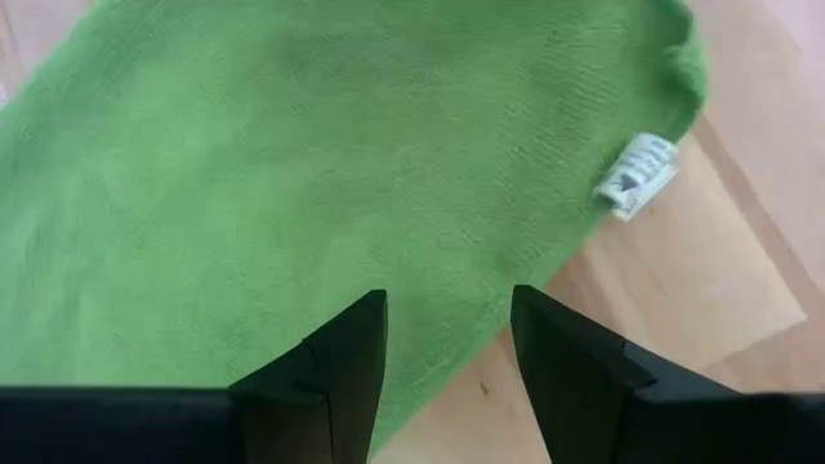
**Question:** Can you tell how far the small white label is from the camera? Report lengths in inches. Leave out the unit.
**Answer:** 4.9

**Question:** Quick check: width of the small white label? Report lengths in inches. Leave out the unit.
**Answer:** 0.6

